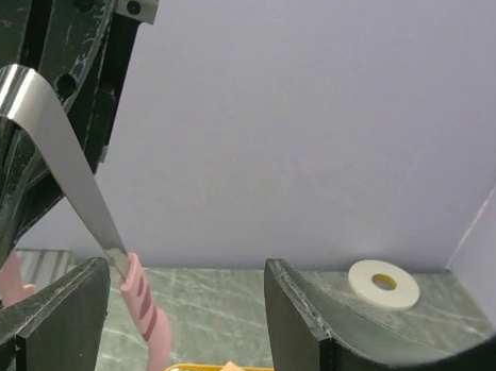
Operator: Does the white tape roll near (385, 286) have a width below 0.08 m?
A. No
B. Yes
Robot: A
Operator: Which way, right or left, should the white tape roll near (385, 286) be shifted to be centred horizontally in the image?
A. left
B. right
Robot: A
